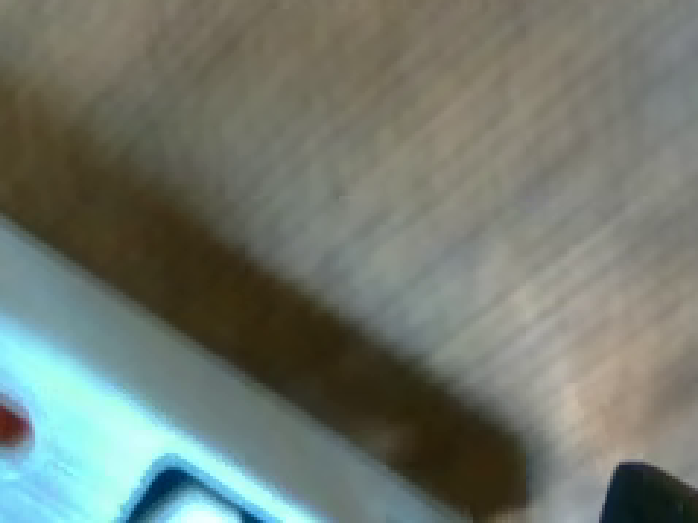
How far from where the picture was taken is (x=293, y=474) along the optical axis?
0.328 ft

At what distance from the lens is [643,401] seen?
0.11 metres

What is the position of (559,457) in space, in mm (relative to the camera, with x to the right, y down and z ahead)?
(22, 21, 115)

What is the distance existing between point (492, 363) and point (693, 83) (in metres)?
0.04

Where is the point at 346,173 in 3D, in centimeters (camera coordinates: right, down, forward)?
(-0.1, -0.9, 10.2)

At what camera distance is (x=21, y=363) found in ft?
0.29

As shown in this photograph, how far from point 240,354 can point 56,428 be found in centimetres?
2.5

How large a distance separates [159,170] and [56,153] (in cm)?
1.2

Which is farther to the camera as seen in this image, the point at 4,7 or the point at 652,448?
the point at 652,448

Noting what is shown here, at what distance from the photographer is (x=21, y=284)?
0.308 ft

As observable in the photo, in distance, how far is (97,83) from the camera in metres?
0.10

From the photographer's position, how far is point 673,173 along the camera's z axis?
10.2cm

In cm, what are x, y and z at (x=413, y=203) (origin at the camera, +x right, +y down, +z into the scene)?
(0.6, -0.6, 10.3)

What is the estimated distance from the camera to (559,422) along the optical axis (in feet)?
0.37

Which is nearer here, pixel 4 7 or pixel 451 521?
pixel 4 7

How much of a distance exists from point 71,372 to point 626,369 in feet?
0.19

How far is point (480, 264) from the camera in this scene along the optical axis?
0.11m

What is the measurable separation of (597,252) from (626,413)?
19 mm

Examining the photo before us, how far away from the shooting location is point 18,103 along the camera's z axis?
0.10m

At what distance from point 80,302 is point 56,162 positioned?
0.02 meters
